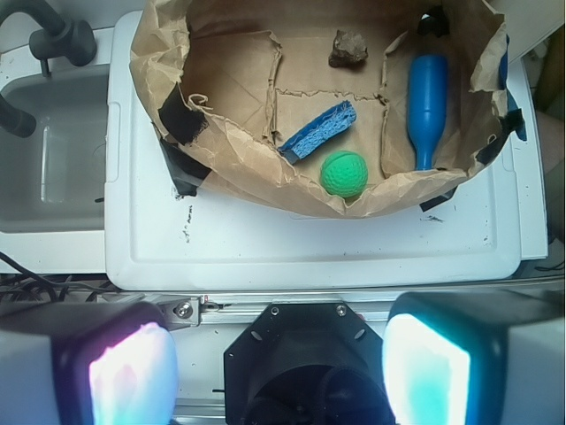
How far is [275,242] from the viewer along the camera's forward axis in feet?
0.905

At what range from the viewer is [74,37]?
0.916ft

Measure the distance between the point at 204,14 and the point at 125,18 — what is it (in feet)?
0.319

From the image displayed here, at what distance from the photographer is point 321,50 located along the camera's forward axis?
0.286 metres

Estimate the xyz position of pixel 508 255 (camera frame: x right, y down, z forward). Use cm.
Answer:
(23.5, 3.8, 26.9)

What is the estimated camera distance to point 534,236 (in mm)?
270

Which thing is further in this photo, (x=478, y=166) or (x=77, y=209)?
(x=77, y=209)

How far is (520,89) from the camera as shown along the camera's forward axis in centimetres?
27.9

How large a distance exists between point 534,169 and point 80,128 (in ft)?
1.642

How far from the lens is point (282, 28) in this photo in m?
0.287

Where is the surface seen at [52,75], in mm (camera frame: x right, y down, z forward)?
(-246, -160, 308)

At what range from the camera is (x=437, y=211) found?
27.4cm

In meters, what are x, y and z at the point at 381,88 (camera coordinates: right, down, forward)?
(0.109, -0.123, 0.276)

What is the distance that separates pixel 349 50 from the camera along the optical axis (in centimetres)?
26.1

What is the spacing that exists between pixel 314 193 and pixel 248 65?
0.630 ft

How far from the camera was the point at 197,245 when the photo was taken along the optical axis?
27.8 cm

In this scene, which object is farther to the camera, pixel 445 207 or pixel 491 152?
pixel 445 207

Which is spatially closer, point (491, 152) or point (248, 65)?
point (491, 152)

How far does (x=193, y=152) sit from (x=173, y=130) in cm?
1.7

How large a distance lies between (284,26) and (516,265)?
0.332 metres
